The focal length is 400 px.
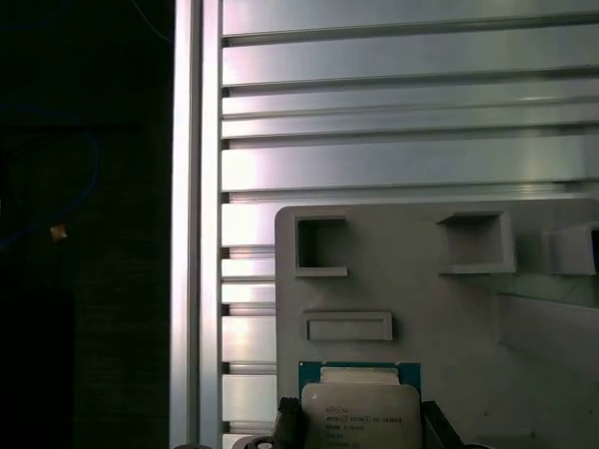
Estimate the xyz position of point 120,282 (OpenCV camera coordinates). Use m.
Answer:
(-0.553, 0.180, 1.211)

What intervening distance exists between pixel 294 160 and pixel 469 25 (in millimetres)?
158

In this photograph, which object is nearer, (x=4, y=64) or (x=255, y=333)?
(x=255, y=333)

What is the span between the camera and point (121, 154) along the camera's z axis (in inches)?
48.94

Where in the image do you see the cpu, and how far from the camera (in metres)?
(360,418), 0.139 metres

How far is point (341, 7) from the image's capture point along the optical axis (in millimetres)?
290

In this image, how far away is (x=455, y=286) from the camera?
0.868 ft

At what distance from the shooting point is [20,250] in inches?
48.11

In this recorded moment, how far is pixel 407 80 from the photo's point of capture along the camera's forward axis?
279mm

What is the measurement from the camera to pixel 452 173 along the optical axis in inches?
10.71

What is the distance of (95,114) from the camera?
4.129 feet

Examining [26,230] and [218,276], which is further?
[26,230]

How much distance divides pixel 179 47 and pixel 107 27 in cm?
122.5

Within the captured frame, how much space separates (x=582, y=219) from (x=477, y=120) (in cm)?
9.7

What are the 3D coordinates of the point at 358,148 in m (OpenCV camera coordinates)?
(0.041, -0.053, 0.275)

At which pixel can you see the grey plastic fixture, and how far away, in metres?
[426,291], 0.265 metres

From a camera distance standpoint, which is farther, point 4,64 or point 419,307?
point 4,64

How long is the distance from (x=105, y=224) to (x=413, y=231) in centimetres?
117.9

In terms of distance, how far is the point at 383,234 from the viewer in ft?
0.872
